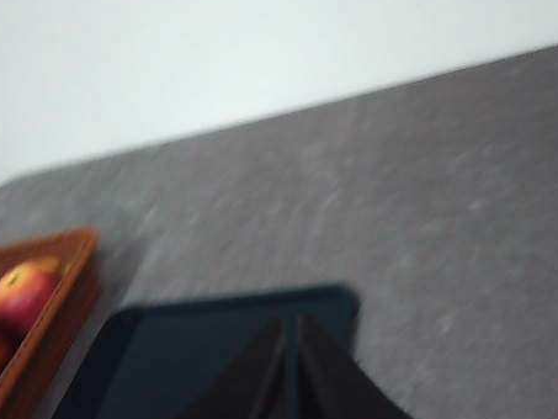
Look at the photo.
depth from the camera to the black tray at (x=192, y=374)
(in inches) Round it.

19 inches

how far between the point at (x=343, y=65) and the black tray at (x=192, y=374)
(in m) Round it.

0.45 metres

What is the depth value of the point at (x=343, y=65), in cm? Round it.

74 centimetres

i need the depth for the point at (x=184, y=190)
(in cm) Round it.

74 centimetres

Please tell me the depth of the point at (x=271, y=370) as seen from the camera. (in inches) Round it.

4 inches

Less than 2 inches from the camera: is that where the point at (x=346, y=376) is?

nope

